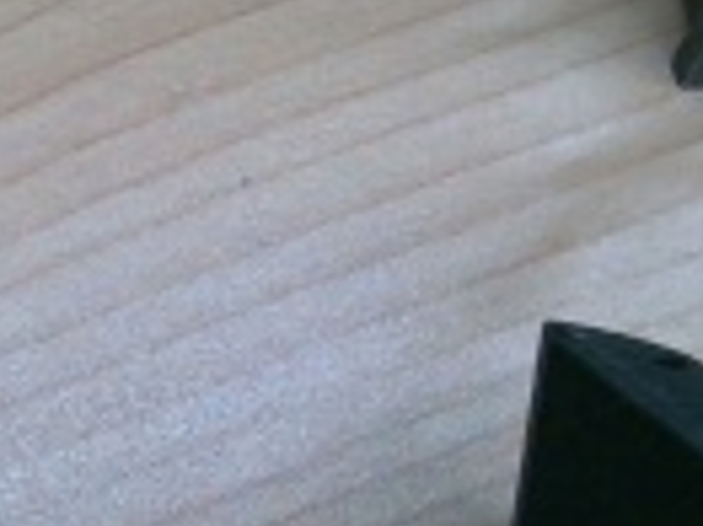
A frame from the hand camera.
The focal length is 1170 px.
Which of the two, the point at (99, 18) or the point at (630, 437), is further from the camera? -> point at (99, 18)
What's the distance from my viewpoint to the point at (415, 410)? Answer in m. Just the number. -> 0.124
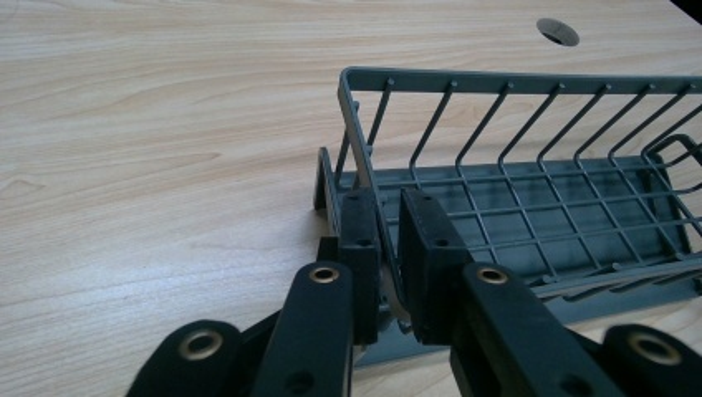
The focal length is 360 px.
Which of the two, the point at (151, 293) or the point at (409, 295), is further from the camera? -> point at (151, 293)
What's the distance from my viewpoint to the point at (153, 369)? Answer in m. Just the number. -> 0.051
